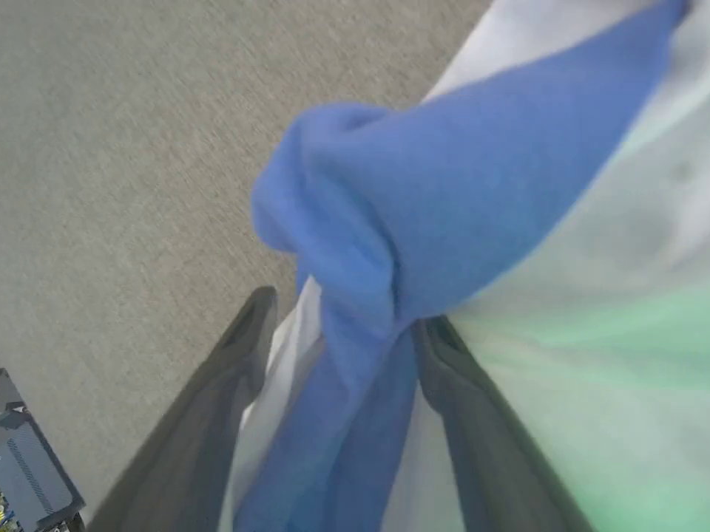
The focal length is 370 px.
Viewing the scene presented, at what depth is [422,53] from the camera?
0.343 feet

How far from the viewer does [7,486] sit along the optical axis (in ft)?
1.346

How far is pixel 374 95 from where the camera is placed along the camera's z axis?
0.106 metres

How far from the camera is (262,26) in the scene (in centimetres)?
11.2

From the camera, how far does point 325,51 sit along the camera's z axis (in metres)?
0.109

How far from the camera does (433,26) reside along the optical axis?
105mm

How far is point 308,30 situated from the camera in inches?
4.32

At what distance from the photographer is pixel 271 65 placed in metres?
0.111
